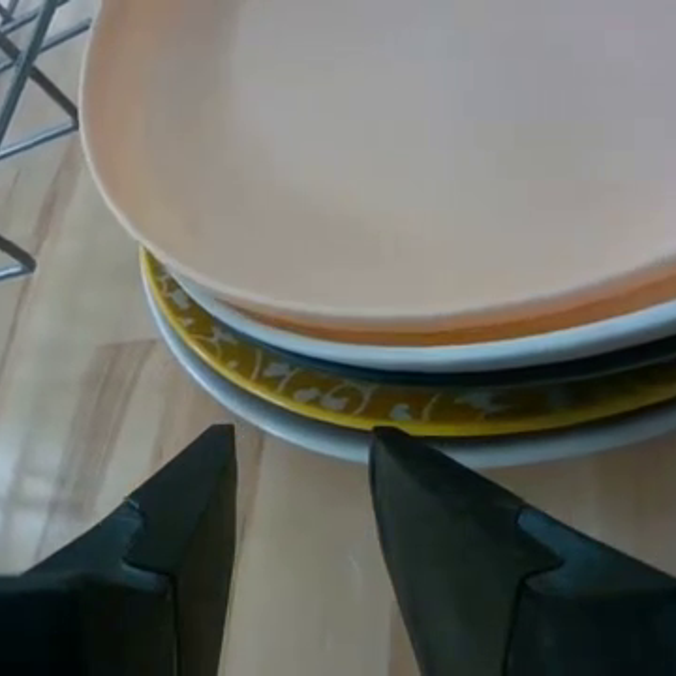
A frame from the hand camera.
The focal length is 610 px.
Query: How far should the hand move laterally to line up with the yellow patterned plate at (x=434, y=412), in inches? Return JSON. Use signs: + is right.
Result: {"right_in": 1.0}
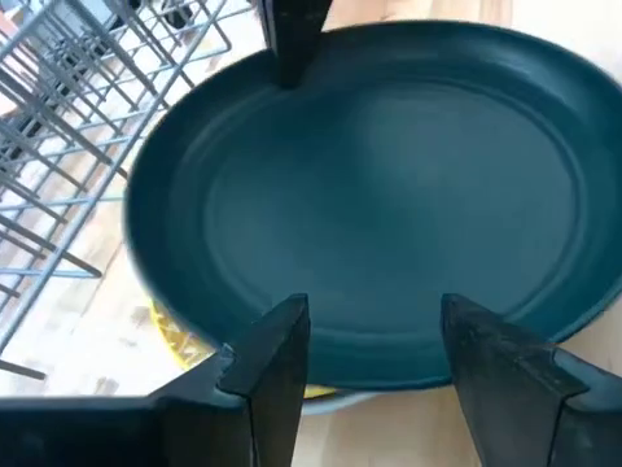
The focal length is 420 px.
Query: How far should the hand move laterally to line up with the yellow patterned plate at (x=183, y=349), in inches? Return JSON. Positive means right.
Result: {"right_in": -3.5}
